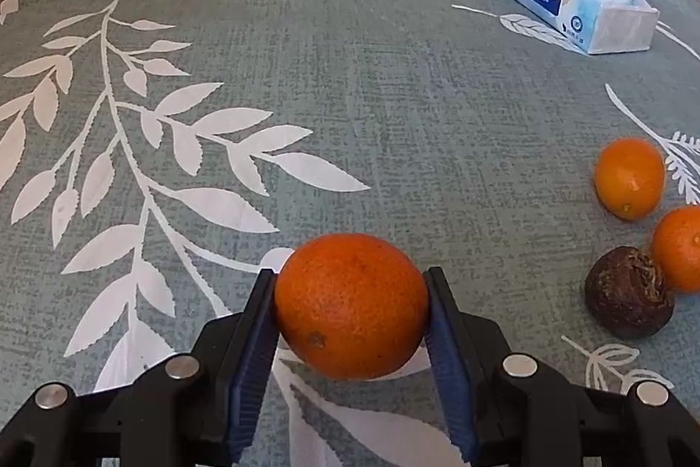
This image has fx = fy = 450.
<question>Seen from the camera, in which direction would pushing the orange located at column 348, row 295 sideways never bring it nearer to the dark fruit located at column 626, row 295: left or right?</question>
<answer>Left</answer>
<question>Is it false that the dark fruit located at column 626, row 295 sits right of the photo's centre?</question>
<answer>No</answer>
